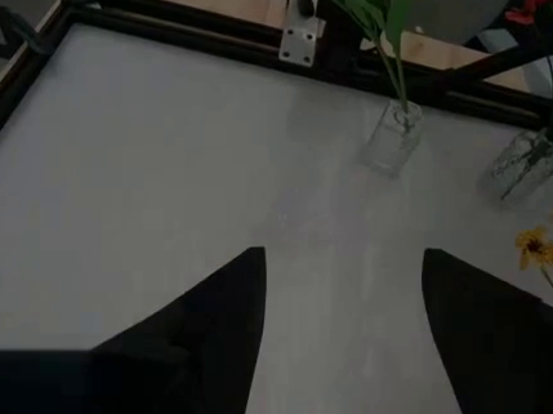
Q1. How much further along its pointing direction must the tool tip go to reach the level of the vase near <392, 143>?
A1. Still 40.0 centimetres.

Q2. Should you shift left or right to be lined up with the vase near <392, 143>?
A2. My answer: right.

